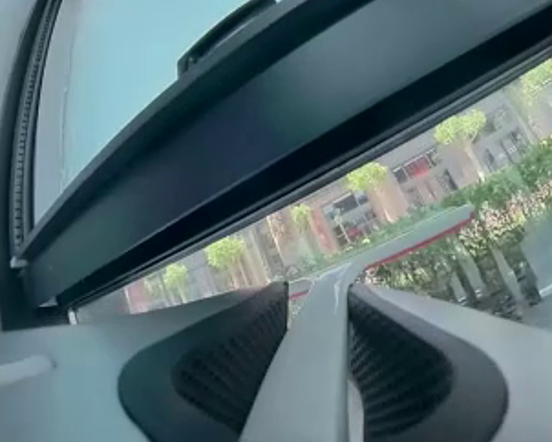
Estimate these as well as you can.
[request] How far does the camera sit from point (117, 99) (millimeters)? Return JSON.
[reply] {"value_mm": 364}
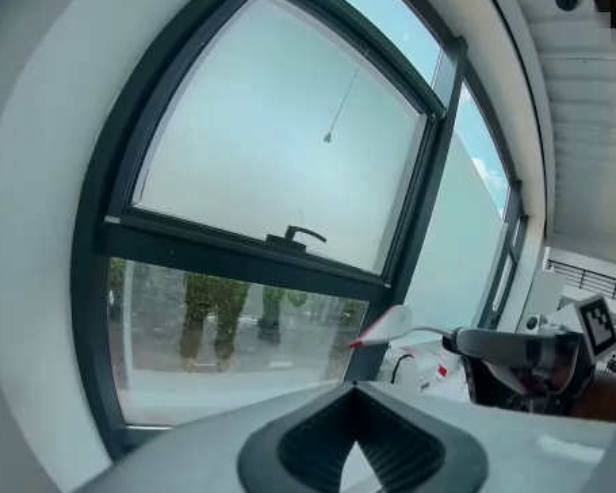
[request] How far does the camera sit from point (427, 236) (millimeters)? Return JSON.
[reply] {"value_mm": 904}
